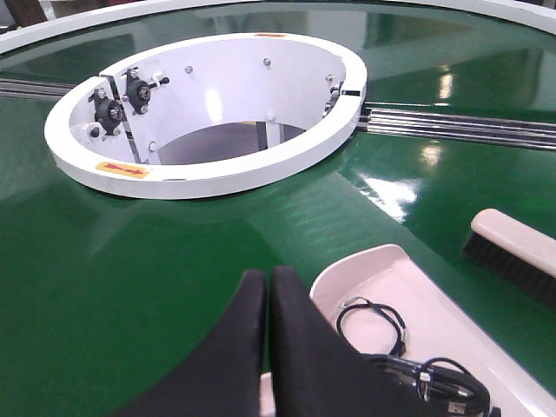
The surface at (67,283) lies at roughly 19.4 in from the camera.
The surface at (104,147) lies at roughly 35.0 in from the camera.
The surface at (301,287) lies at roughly 4.1 in from the camera.
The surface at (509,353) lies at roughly 14.9 in from the camera.
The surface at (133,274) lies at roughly 19.5 in from the camera.
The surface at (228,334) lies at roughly 3.2 in from the camera.
